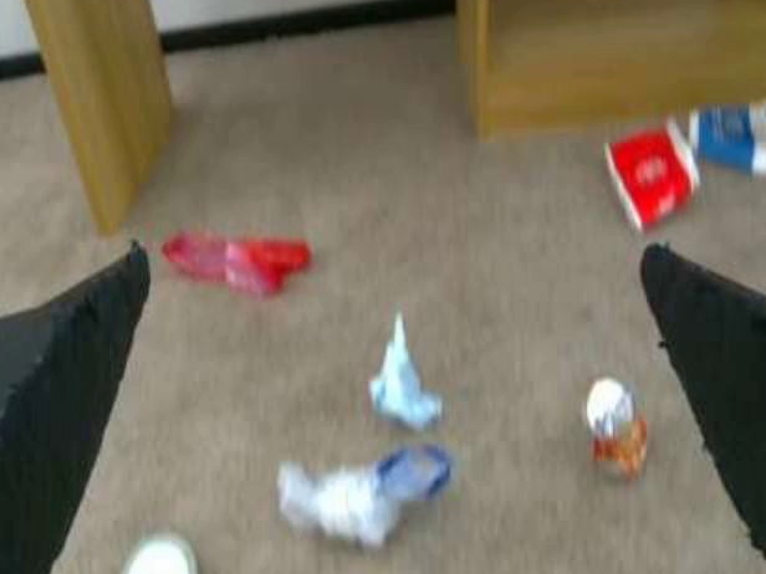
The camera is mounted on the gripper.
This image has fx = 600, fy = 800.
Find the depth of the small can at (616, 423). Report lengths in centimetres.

About 59.6 centimetres from the camera.

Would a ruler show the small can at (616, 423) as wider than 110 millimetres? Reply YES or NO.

NO

